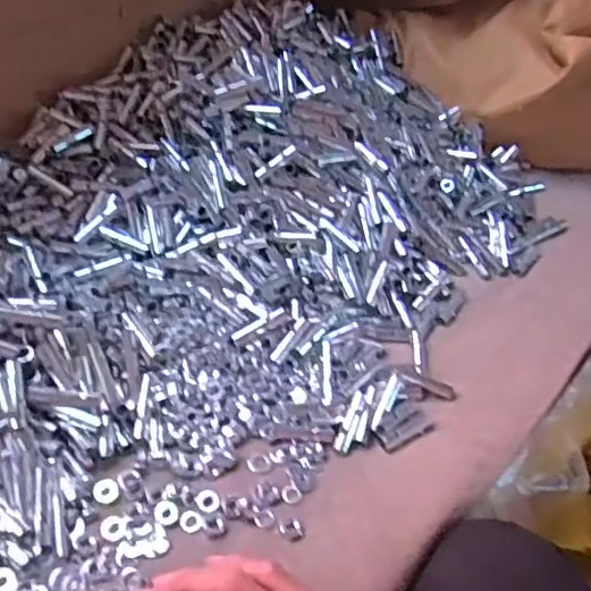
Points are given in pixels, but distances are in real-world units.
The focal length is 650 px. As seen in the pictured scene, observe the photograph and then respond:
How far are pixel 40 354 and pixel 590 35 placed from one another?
1.932ft

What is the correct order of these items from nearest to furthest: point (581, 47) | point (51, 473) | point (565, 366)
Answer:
point (51, 473) → point (565, 366) → point (581, 47)

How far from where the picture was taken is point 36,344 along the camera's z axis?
429 mm

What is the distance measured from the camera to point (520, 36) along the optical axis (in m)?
0.68

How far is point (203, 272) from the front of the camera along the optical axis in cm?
51.3

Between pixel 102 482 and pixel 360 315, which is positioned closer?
pixel 102 482

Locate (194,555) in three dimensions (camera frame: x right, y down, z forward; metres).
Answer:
(-0.060, 0.154, 0.388)

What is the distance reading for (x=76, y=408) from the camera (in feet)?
1.39

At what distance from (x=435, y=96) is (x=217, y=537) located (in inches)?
19.94

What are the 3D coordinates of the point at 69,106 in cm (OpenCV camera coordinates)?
(-21.6, -18.1, 61.5)

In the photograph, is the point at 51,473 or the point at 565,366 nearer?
the point at 51,473

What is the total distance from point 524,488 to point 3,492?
402 millimetres

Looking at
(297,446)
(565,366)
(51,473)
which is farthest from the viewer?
(565,366)

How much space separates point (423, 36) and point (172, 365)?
46.9 centimetres

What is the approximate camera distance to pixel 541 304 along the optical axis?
560 mm

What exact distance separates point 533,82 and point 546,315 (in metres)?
0.25

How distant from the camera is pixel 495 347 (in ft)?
1.72

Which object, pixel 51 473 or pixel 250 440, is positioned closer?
pixel 51 473

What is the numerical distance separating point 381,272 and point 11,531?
0.33 metres

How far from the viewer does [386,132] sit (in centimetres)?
63.7

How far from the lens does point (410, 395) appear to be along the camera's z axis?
48.2 centimetres

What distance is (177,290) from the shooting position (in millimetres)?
498

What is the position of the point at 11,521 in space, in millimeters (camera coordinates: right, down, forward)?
(-162, 129, 373)
